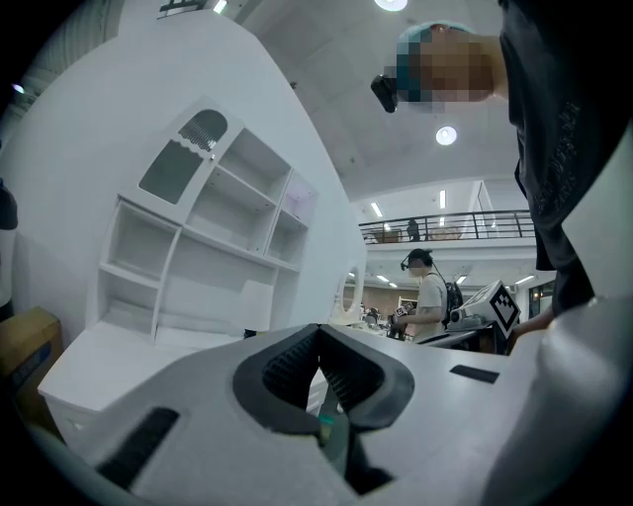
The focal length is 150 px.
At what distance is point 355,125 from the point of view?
3.700 m

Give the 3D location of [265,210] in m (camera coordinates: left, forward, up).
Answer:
(0.328, 0.897, 0.260)

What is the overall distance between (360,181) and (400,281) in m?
4.408

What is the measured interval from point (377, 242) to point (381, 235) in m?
0.288

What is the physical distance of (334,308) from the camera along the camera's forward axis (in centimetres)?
167.5

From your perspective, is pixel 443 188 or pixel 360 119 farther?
pixel 443 188

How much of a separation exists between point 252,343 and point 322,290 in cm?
148.8

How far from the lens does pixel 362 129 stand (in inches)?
149.55

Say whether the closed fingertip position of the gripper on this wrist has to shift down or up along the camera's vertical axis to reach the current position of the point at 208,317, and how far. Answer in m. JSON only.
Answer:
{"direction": "down", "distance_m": 0.327}

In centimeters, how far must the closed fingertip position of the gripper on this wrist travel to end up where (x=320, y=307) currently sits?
148.0

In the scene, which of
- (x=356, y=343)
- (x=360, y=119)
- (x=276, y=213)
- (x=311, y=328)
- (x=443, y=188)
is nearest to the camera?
(x=356, y=343)

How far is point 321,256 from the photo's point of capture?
1.513 metres

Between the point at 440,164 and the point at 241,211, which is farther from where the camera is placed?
the point at 440,164

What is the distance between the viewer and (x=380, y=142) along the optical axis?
4032 mm

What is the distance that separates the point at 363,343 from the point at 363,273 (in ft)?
7.917

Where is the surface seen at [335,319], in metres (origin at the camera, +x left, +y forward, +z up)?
(-0.211, 1.633, -0.784)

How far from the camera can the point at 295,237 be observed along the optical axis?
108.6 centimetres

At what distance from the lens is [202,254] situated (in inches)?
27.99

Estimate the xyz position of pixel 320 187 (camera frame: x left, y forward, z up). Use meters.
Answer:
(-0.037, 1.545, 0.706)

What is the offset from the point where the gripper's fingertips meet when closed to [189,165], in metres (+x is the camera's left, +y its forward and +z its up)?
(0.542, 0.347, 0.415)

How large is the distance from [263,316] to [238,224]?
62.7 cm

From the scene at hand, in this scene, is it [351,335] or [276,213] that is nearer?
[351,335]

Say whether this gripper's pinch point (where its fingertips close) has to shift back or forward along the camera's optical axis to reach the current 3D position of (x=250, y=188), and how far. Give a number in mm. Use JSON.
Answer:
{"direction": "forward", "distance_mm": 592}

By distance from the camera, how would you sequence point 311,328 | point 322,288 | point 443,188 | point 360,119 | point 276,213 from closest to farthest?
point 311,328
point 276,213
point 322,288
point 360,119
point 443,188

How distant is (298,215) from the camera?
118.4cm

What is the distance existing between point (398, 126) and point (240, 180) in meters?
5.146

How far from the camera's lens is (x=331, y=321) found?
1.609 meters
